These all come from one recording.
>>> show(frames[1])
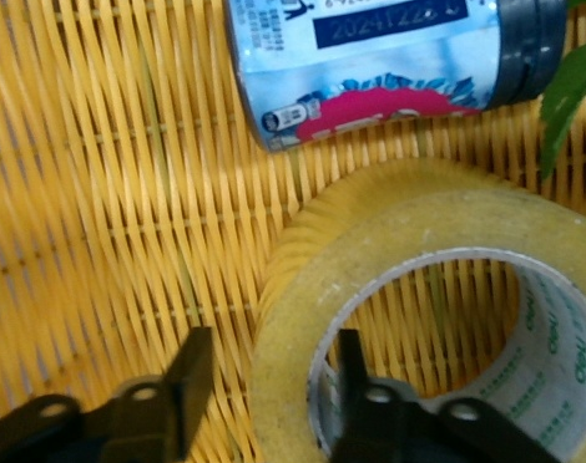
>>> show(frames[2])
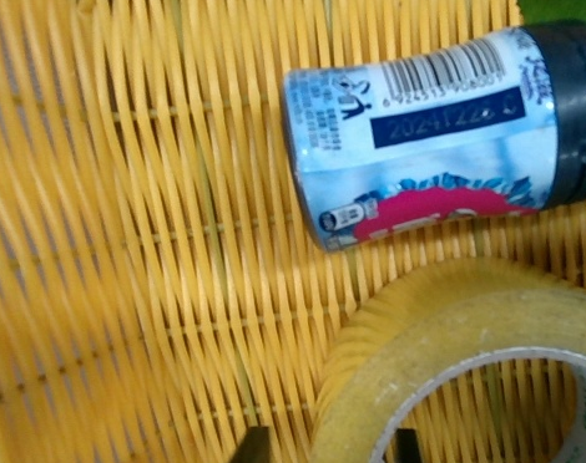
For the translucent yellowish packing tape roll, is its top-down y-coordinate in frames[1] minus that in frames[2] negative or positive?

negative

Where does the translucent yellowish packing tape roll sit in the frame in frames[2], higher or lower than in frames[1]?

lower

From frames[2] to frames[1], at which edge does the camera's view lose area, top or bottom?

top

